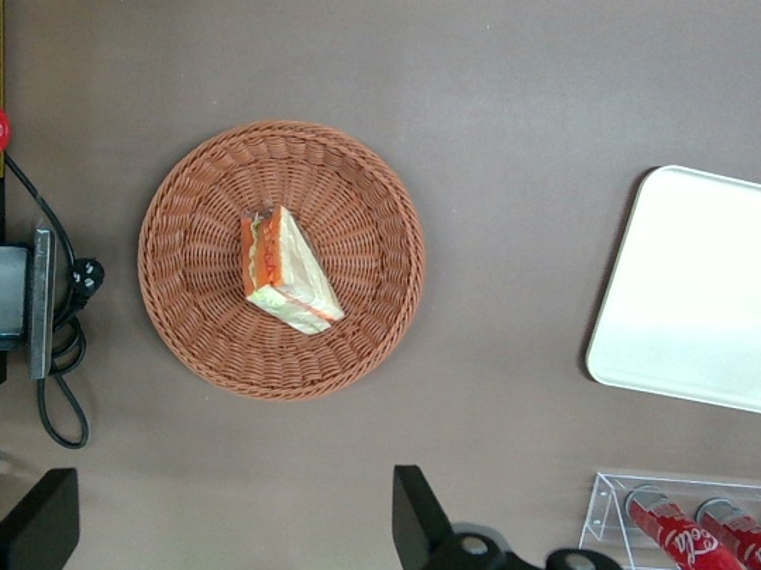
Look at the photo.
Find the true width of the basket at (198, 200). [cm] Roughly is fine. Tell me briefly.

About 29 centimeters.

please estimate depth for the tray at (684, 299)
[cm] Roughly is fine. Tell me briefly.

64 centimeters, roughly.

